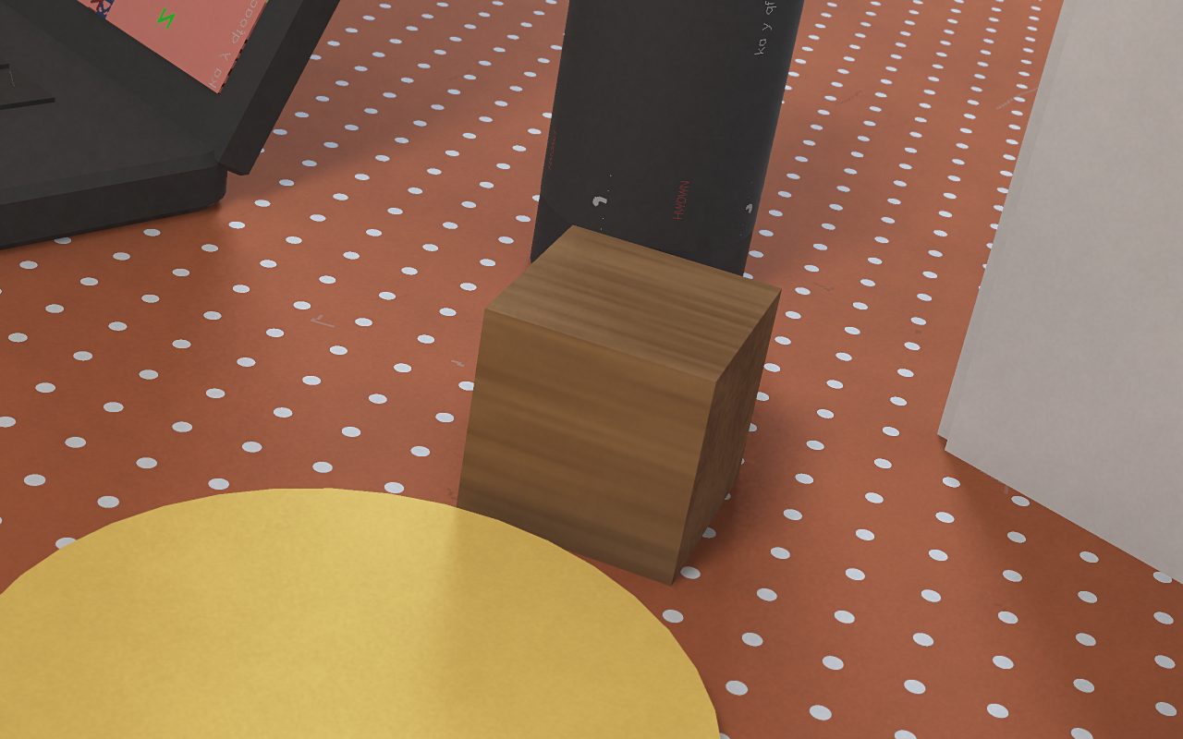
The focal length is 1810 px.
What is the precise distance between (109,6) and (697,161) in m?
0.135

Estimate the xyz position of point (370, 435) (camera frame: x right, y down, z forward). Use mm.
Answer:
(-35, 11, 289)

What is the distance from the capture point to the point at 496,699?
0.231 meters

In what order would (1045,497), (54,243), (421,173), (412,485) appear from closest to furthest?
(412,485) < (1045,497) < (54,243) < (421,173)

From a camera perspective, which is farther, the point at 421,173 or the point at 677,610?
the point at 421,173

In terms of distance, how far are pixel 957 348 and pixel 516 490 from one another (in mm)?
117

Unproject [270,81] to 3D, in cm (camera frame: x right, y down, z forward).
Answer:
(-6.1, -5.5, 34.5)

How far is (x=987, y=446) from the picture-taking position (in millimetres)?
308

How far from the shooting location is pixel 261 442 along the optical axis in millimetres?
282

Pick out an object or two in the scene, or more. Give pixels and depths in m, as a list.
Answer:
- cube (615,400): 0.256 m

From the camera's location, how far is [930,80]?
490mm

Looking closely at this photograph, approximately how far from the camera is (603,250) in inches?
11.04

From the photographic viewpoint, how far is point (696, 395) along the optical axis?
25.1cm

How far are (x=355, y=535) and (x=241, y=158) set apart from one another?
0.382ft

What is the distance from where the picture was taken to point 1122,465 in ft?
0.953

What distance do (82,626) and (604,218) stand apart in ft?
0.444

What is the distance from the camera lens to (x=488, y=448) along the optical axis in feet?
0.877

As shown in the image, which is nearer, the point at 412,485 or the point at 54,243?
the point at 412,485
